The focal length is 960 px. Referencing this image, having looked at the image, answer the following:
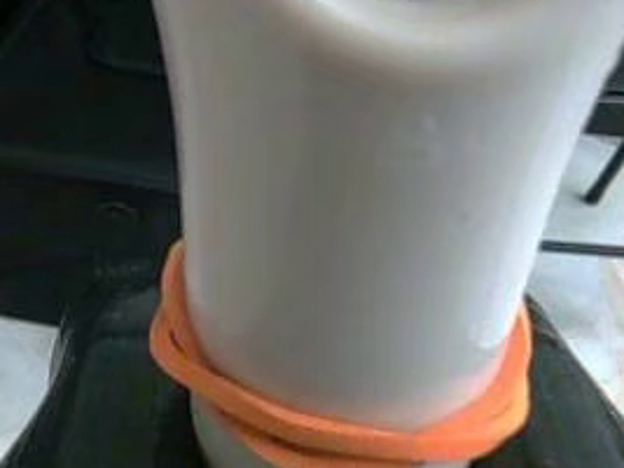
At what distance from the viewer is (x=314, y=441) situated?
2.38 inches

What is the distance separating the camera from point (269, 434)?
0.062 meters

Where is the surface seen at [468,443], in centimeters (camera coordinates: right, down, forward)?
(1.0, 1.3, 6.2)

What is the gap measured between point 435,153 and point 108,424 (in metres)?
0.030

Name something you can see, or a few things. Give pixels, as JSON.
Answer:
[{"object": "orange rubber band", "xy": [333, 429]}]

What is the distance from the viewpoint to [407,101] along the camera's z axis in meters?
0.065

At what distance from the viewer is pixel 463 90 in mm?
66

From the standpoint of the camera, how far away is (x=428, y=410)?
0.061m

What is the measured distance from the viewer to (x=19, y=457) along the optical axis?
0.070 meters

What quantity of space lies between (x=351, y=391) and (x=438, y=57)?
0.075 feet

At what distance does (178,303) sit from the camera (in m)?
0.063

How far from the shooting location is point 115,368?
0.072m

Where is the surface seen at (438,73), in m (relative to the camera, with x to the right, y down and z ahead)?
(0.008, -0.011, 0.065)
